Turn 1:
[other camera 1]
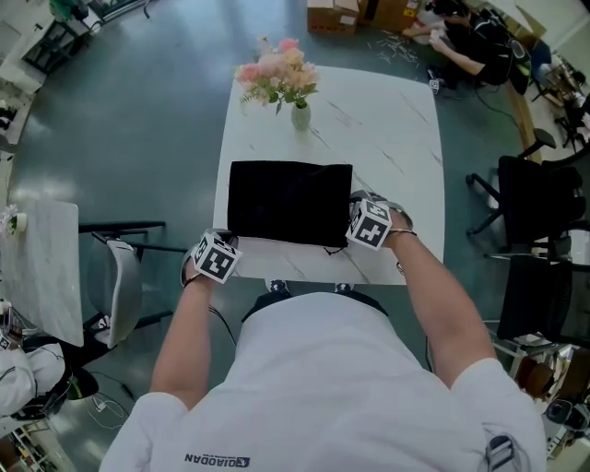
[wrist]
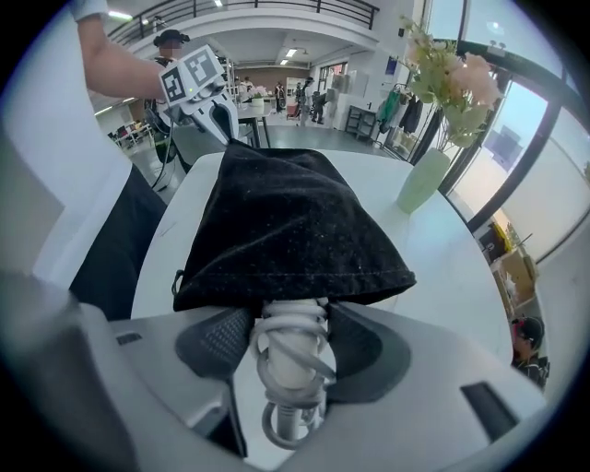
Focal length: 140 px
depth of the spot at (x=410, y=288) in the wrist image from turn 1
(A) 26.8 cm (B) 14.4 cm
(B)
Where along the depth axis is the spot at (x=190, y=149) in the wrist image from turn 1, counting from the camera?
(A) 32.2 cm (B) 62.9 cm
(B)
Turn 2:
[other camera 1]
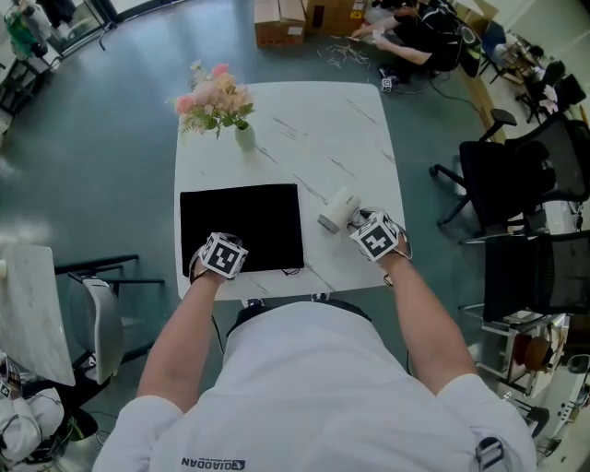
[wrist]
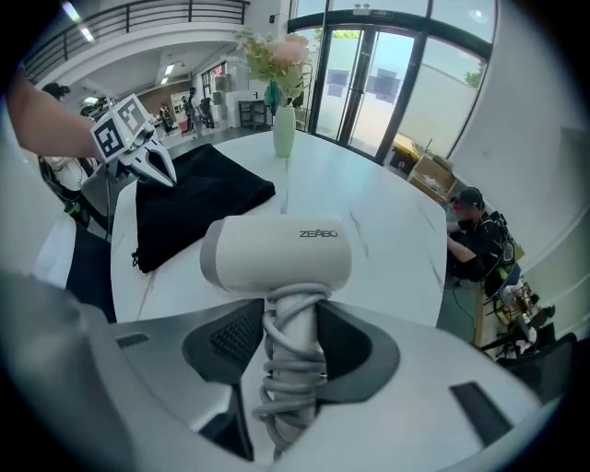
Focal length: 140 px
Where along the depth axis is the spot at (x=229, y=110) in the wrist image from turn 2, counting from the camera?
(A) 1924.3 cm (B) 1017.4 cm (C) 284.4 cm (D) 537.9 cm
(C)
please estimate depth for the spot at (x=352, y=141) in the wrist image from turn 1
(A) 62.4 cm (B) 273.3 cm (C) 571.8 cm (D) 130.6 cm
(B)
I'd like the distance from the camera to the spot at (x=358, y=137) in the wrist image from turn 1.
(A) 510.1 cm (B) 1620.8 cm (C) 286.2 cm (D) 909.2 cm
(C)
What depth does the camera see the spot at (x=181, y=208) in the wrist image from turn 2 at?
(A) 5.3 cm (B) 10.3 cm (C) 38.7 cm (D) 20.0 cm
(D)
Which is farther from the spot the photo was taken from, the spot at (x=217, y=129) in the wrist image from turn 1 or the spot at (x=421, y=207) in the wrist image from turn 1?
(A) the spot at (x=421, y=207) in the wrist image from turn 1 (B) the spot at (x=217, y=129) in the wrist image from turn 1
(A)
